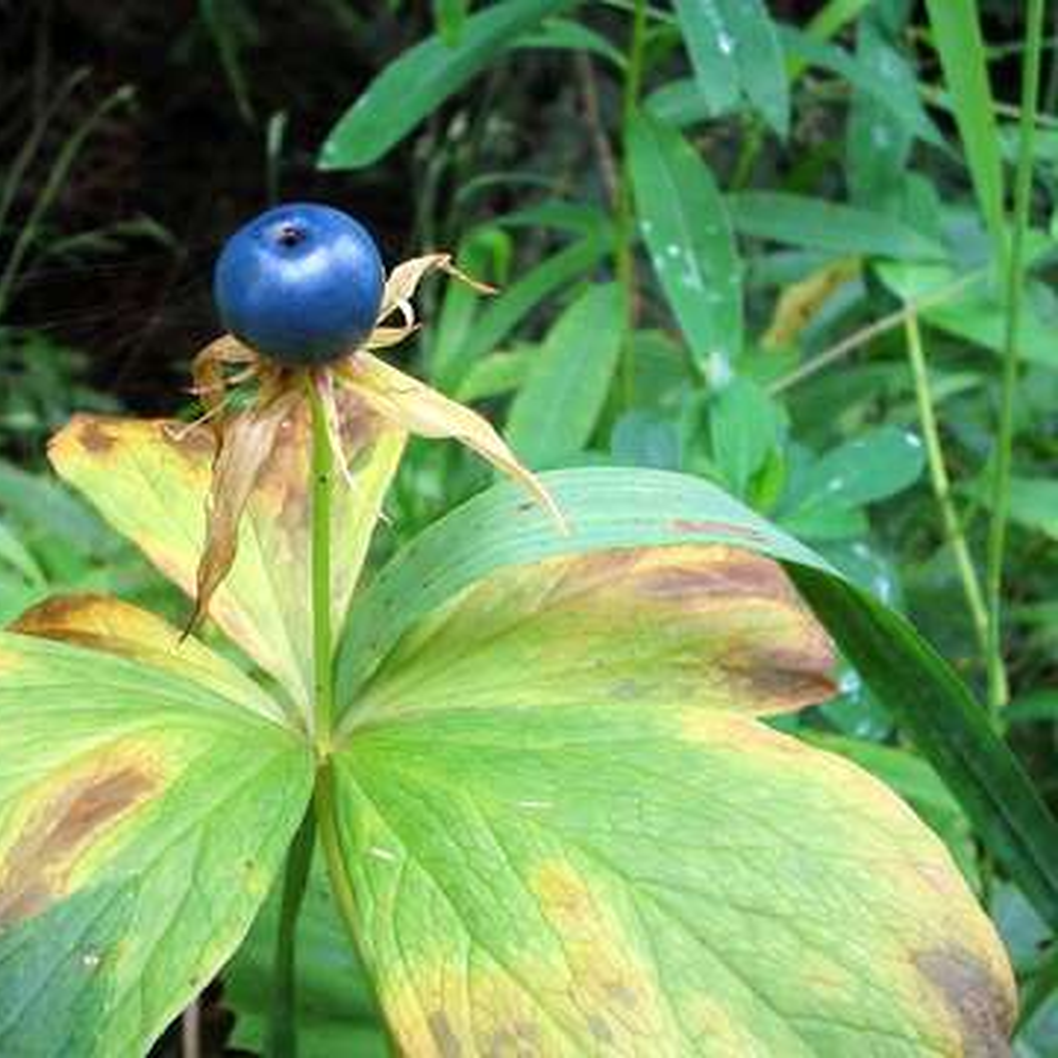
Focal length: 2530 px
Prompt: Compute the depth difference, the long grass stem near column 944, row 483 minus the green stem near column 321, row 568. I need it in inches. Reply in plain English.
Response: The long grass stem near column 944, row 483 is farther by 4.1 in.

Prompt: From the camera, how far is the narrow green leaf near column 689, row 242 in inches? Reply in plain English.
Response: Maybe 11.7 in.

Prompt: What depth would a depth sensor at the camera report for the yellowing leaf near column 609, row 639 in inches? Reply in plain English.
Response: Its depth is about 8.2 in.

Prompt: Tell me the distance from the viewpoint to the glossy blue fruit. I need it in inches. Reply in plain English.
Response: About 7.0 in from the camera.

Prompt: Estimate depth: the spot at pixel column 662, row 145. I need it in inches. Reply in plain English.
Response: 11.9 in from the camera.

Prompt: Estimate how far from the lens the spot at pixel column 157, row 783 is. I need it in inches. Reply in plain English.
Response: That's 7.3 in.

